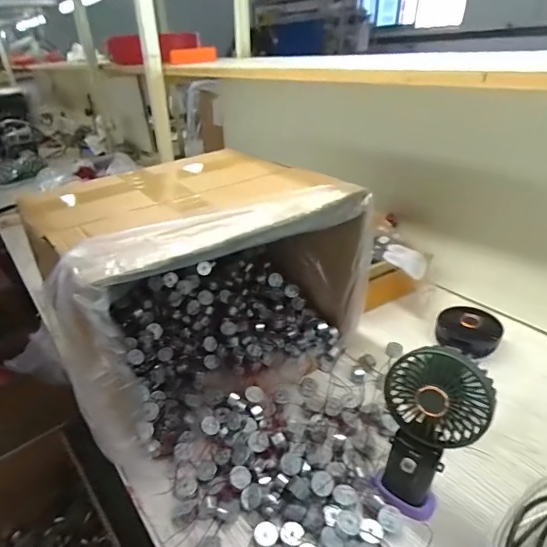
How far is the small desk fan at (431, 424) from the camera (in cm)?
37.7
